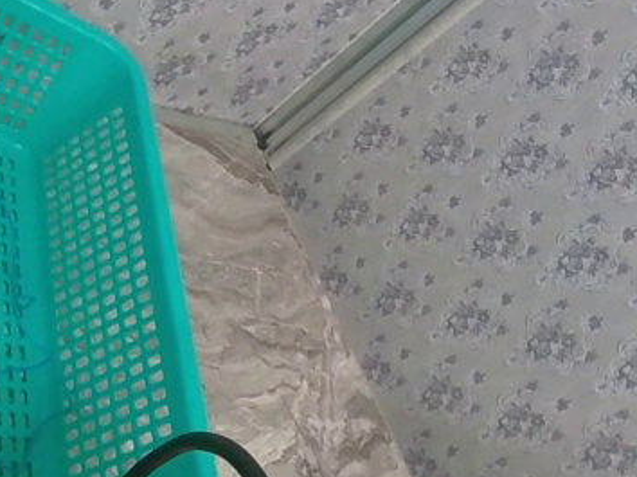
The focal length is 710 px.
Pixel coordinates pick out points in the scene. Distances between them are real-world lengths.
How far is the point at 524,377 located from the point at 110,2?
516 mm

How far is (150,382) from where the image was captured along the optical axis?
1.276 ft

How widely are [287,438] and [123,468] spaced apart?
0.222 metres

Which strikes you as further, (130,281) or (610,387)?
(610,387)

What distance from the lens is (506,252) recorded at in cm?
72.6

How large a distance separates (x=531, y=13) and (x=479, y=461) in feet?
1.488

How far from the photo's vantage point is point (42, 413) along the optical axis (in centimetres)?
41.4

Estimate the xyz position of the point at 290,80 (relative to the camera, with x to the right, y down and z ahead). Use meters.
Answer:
(-0.032, -0.175, 0.802)

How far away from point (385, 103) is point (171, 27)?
27.0 cm

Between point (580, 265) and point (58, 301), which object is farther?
point (580, 265)

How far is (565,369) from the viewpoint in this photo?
689 millimetres

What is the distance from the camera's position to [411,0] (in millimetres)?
758

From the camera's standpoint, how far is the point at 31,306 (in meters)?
0.449

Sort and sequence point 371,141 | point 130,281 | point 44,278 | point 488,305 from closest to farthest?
point 130,281 < point 44,278 < point 488,305 < point 371,141

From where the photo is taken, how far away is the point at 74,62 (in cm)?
49.2

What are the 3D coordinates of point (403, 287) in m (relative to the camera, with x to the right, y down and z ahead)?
(0.094, 0.055, 0.788)

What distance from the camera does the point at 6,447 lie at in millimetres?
387
